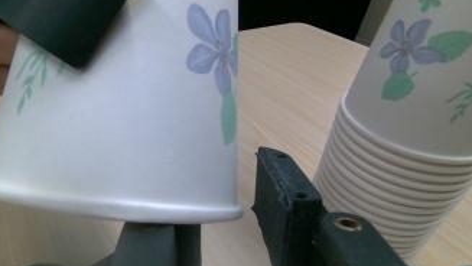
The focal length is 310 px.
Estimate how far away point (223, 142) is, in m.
0.078
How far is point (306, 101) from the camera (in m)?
0.375
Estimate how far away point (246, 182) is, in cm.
26.4
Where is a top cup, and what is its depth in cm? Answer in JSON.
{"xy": [426, 99], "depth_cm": 12.5}
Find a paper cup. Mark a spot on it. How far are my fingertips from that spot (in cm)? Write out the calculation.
Where the fingertips would meet: pixel (226, 172), depth ~ 11.2 cm
Paper cup: pixel (111, 148), depth ~ 6.7 cm
Forward = object depth - fingertip depth = 6.7 - 11.2 = -4.5 cm
Right of the fingertips ~ -2.8 cm
Down from the fingertips ~ -0.8 cm
Distance = sqrt(forward**2 + right**2 + down**2) = sqrt((-4.5)**2 + (-2.8)**2 + (-0.8)**2) = 5.4 cm
